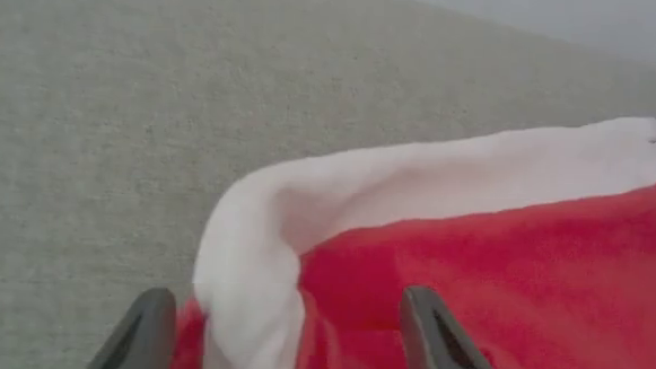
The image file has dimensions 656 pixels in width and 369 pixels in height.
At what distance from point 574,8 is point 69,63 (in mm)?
466

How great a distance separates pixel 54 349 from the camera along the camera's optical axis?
11.3cm

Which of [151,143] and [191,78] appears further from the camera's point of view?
[191,78]

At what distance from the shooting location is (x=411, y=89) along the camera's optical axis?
0.231 meters

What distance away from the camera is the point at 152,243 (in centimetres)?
13.8

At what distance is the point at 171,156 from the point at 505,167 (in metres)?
0.098

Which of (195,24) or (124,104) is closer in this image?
(124,104)

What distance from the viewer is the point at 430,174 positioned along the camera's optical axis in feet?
0.499

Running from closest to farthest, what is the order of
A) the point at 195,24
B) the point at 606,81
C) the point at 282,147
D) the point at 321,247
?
the point at 321,247
the point at 282,147
the point at 195,24
the point at 606,81

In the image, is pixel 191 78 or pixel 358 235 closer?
pixel 358 235

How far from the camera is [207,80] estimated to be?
18.8 cm

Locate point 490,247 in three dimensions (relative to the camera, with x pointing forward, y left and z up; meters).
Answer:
(0.158, -0.046, -0.018)

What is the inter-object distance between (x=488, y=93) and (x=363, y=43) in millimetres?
60

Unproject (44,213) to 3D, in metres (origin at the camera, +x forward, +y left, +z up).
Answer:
(0.133, 0.069, -0.007)

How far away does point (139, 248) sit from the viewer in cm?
13.6

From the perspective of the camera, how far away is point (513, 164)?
6.76 inches

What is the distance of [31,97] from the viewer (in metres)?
0.156

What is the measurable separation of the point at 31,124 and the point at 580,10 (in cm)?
49.5

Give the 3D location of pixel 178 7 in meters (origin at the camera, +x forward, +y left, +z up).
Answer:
(0.213, 0.056, 0.067)

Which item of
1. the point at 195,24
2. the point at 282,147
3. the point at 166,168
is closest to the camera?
the point at 166,168

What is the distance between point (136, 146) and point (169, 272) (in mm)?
42

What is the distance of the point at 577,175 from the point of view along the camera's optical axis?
0.185 metres

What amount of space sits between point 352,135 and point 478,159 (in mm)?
47
